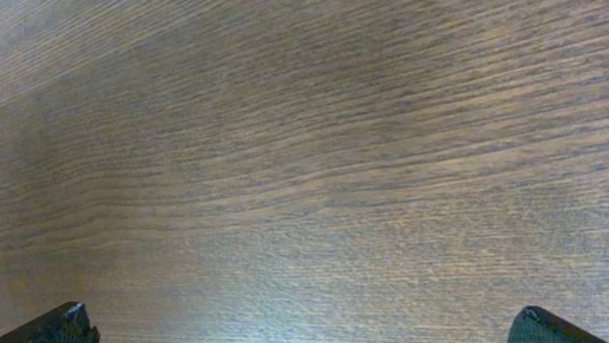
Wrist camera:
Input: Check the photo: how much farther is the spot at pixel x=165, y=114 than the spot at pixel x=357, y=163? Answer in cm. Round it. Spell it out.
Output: Five centimetres.
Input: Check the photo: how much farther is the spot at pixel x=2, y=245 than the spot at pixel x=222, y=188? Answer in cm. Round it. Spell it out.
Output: Ten centimetres.
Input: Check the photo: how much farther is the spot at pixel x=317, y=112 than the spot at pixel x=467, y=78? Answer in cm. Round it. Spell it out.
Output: Three centimetres.
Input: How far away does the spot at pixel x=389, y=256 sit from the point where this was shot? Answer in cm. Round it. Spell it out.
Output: Nineteen centimetres.
